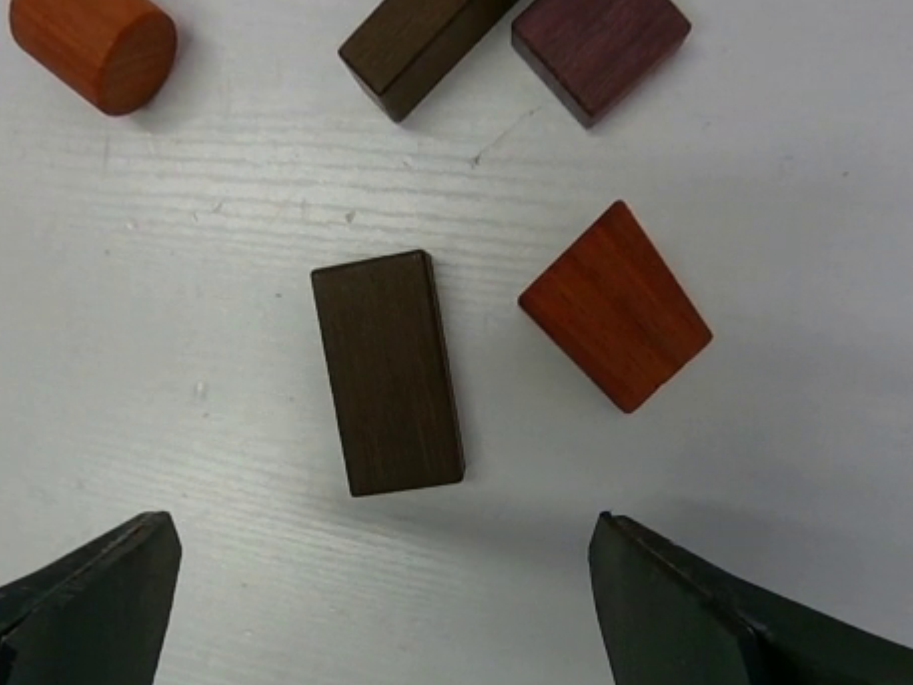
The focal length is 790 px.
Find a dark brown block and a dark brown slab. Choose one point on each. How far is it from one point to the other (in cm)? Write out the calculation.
Dark brown block: pixel (378, 304), depth ≈ 19.5 cm
Dark brown slab: pixel (606, 24), depth ≈ 17.8 cm
Offset across the image ≈ 8.1 cm
Depth offset = 19.5 - 17.8 = 1.7 cm
Distance = sqrt(offset across the image^2 + depth offset^2) = sqrt(8.1^2 + 1.7^2) = 8.3 cm
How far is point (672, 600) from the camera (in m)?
0.105
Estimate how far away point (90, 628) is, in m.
0.108
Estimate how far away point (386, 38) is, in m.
0.171
